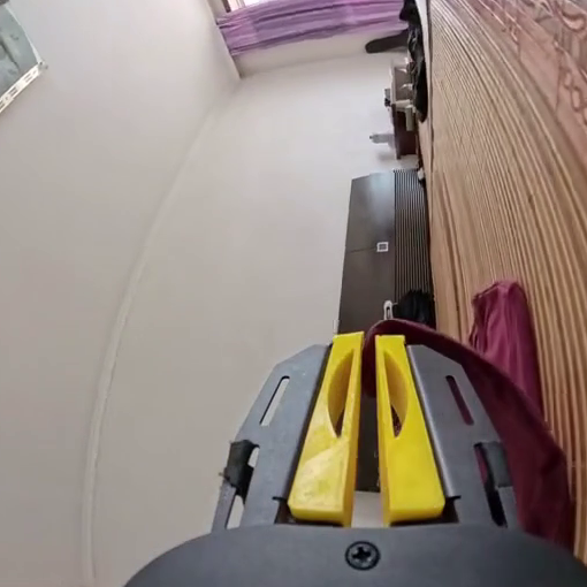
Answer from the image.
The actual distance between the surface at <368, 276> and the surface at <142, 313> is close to 209cm.
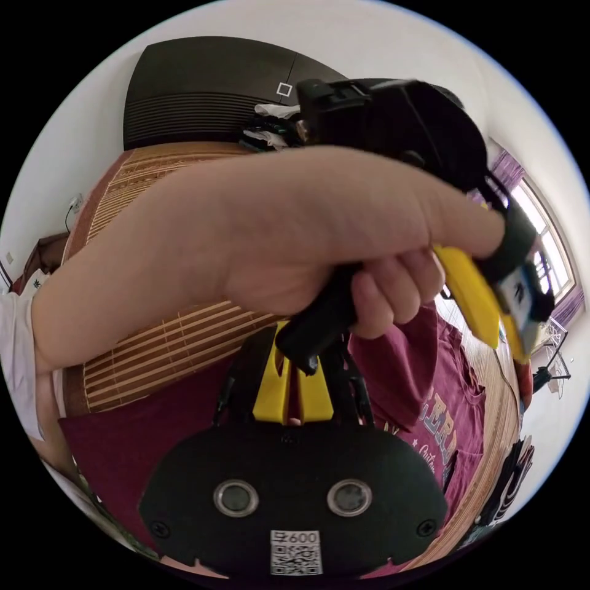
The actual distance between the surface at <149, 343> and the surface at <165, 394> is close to 7cm.
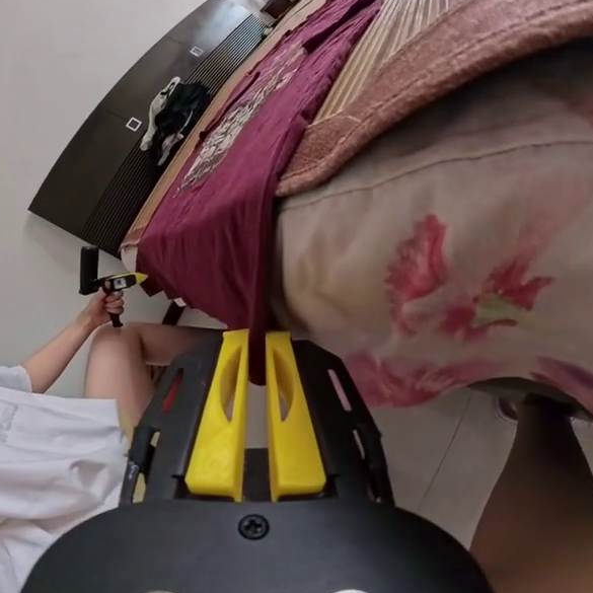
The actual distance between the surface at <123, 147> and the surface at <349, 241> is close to 224cm.
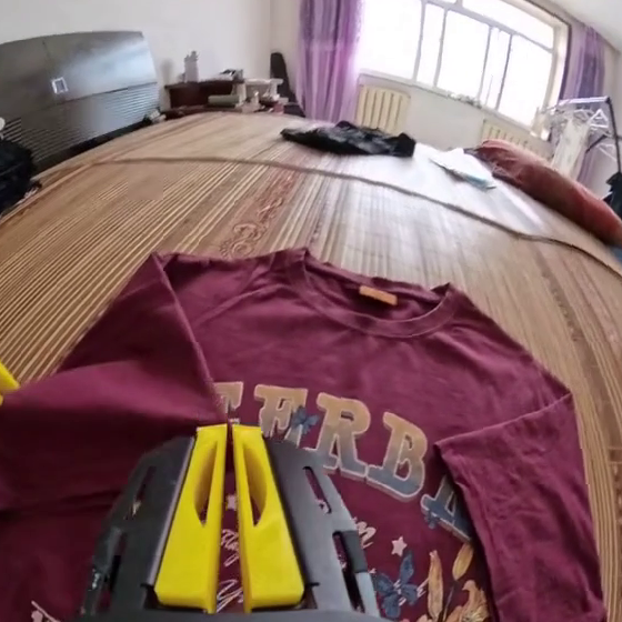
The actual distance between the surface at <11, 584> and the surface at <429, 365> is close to 48cm.
